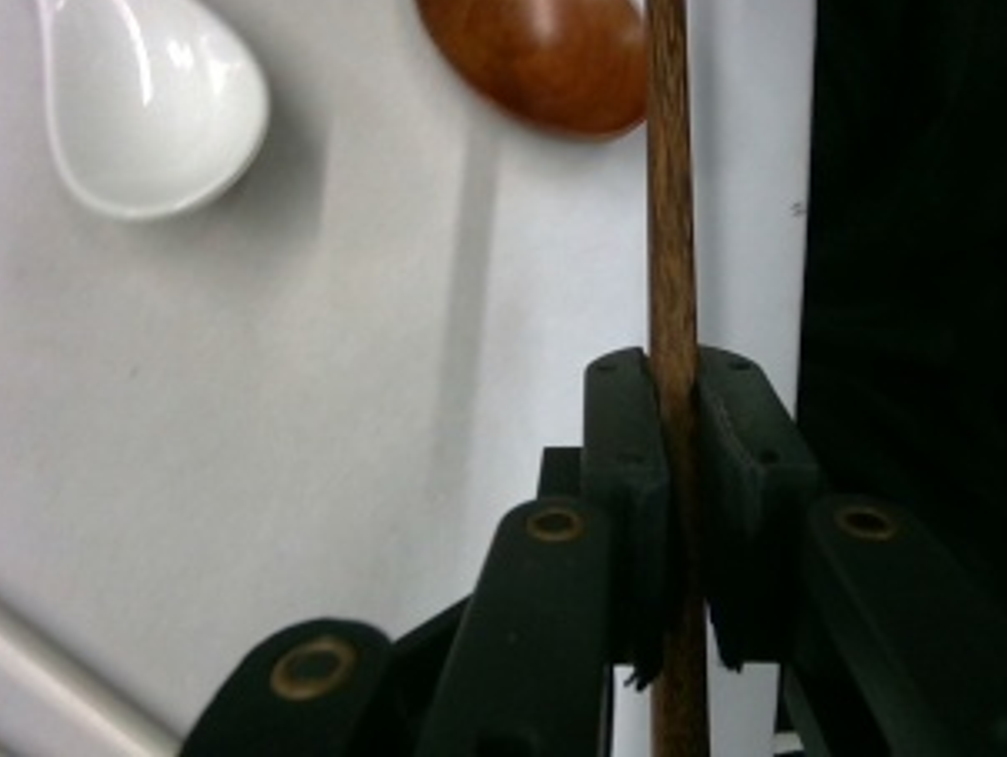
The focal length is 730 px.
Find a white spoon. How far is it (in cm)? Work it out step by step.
Location: (158, 91)
Endpoints: (47, 93), (258, 67)
Apparent size = sqrt((258 - 47)^2 + (93 - 67)^2) = 213 px
Physical size: about 4.3 cm
Distance = focal length * physical size / apparent size = 730 * 4.3 / 213 = 14.7 cm
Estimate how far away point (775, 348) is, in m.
0.164
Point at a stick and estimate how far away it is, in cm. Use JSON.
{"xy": [678, 691], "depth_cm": 8.4}
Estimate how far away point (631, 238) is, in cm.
16.4
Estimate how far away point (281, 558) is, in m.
0.151
